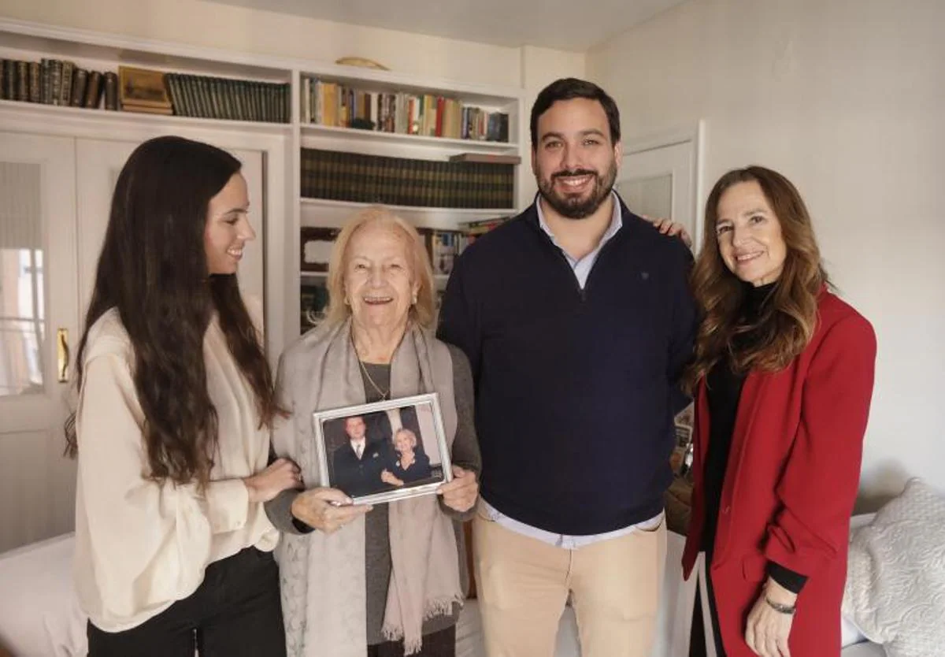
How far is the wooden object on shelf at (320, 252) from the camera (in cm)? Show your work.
Edge pixels: (320, 227), (320, 271)
Physical span ≈ 24.3 cm
Span in pixels = 271 - 227 = 44 px
Focal length ≈ 720 px
Depth = focal length * physical span / span in pixels = 720 * 24.3 / 44 = 397.6 cm
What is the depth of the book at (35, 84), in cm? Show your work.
Edge pixels: (34, 61), (35, 103)
Physical span ≈ 19.6 cm
Span in pixels = sqrt((35 - 34)^2 + (103 - 61)^2) = 42 px
Depth = focal length * physical span / span in pixels = 720 * 19.6 / 42 = 336.0 cm
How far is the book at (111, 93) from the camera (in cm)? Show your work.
Edge pixels: (110, 71), (112, 110)
Physical span ≈ 19.1 cm
Span in pixels = sqrt((112 - 110)^2 + (110 - 71)^2) = 39 px
Depth = focal length * physical span / span in pixels = 720 * 19.1 / 39 = 352.6 cm
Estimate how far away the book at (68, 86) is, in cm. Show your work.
Edge pixels: (69, 62), (65, 106)
Physical span ≈ 21.2 cm
Span in pixels = sqrt((69 - 65)^2 + (106 - 62)^2) = 44 px
Depth = focal length * physical span / span in pixels = 720 * 21.2 / 44 = 346.9 cm
